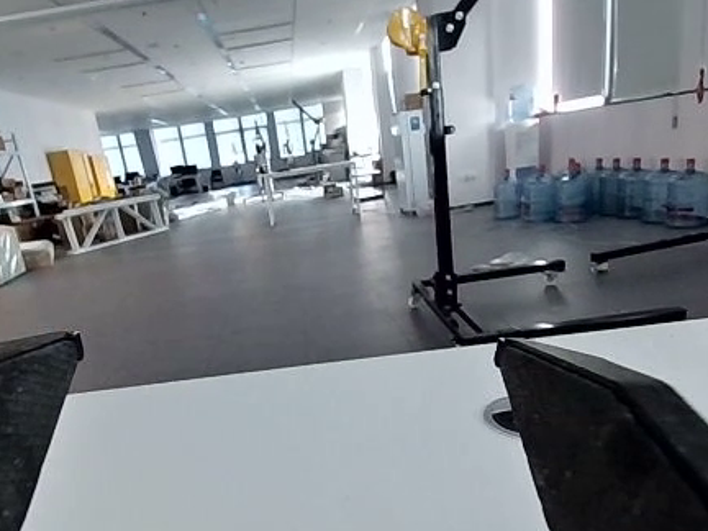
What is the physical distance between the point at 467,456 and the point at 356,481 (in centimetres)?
7.4

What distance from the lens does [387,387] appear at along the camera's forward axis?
1.375 feet

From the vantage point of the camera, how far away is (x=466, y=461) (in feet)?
1.034

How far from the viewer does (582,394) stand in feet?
0.242

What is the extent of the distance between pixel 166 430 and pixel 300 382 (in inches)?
4.85

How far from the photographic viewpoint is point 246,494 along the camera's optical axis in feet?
0.991

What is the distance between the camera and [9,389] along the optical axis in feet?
0.221

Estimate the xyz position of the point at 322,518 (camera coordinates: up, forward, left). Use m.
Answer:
(-0.146, 0.276, 0.018)

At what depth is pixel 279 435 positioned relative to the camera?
0.363m

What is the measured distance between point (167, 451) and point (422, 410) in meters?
0.197

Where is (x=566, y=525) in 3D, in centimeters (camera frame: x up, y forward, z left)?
(-4.0, 7.8, -3.3)

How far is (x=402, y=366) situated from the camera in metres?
0.455

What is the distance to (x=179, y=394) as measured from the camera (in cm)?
44.6

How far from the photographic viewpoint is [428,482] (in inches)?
11.77

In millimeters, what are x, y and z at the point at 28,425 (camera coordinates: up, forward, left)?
(-25, 72, 51)

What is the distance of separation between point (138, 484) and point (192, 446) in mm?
48

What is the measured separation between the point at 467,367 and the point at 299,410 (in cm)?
15.2
